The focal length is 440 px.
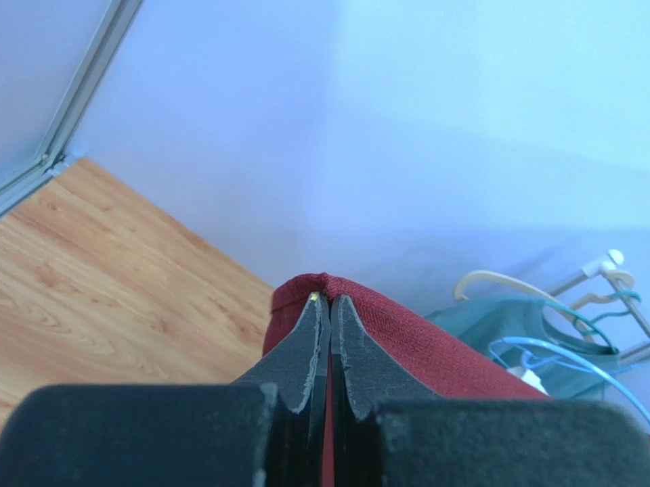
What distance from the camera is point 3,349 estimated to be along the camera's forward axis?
560 mm

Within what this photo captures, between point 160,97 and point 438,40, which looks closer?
point 438,40

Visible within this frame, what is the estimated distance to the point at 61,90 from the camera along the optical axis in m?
0.713

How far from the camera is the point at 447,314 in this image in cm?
74.8

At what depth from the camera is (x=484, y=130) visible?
2.373ft

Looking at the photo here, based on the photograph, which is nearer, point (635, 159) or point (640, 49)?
point (640, 49)

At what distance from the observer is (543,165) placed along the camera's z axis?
74.2cm

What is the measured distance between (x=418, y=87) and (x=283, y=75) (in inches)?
8.58

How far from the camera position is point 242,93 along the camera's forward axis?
0.739 m

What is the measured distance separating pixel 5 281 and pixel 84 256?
12.4cm

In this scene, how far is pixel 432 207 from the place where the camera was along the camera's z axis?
2.686ft

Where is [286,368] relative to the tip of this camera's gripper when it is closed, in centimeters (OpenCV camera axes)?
(-0.9, 0.3, -6.5)

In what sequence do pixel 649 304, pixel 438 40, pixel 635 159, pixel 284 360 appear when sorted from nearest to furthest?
pixel 284 360 < pixel 438 40 < pixel 635 159 < pixel 649 304

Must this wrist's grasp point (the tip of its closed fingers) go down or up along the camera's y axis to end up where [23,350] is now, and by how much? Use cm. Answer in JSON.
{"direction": "down", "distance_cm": 11.9}

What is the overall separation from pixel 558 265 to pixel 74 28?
0.907m

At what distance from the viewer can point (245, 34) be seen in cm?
68.7

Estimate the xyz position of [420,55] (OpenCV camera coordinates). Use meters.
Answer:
(0.146, -0.289, 0.671)

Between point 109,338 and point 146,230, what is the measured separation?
0.802 ft

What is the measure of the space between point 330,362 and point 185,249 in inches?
32.90

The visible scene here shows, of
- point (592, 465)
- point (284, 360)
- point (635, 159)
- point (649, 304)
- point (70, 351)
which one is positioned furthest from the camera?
point (649, 304)

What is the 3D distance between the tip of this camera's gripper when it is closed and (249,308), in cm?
77.3

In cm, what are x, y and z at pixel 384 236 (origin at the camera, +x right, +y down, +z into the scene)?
(11.8, -1.4, 87.0)

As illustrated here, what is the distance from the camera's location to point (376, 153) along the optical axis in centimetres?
77.3

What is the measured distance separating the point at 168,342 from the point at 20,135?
1.300ft

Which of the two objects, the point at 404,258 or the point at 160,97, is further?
the point at 404,258

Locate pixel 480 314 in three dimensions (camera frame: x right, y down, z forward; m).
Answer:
(0.258, 0.118, 0.723)

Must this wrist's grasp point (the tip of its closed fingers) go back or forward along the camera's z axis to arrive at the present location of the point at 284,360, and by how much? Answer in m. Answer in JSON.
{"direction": "back", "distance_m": 0.061}
